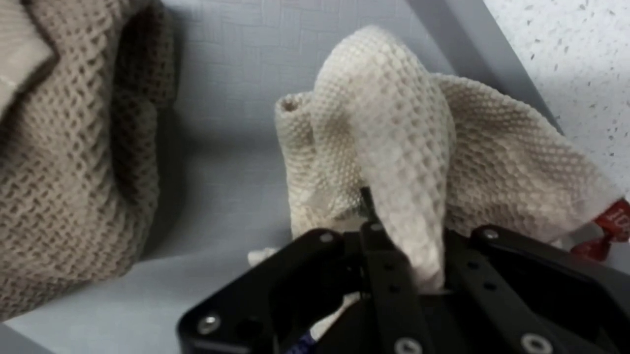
Which one is farther, camera-wise: the point at column 141, row 51 or the point at column 23, row 112?

The farther one is the point at column 141, row 51.

Say whether the point at column 40, row 319 sits closer to the lens than the point at column 26, row 185 does.

no

distance from camera to the point at column 467, row 23 in millimeters?

About 151 mm.

Which is closer to the camera if you compare the point at column 423, row 202 and the point at column 201, row 146?

The closer one is the point at column 423, row 202.

How far does the point at column 141, row 51 sit from the point at column 26, row 185 in millimeters?

Roughly 63 mm in a straight line.

Straight-line distance, the point at column 467, row 23 to the point at column 423, row 202 in millimeters?

Around 85 mm, point to point.

Calculate the distance from the point at column 40, row 319 to the point at column 201, row 146. Answer in millimeters.

137 mm or so.

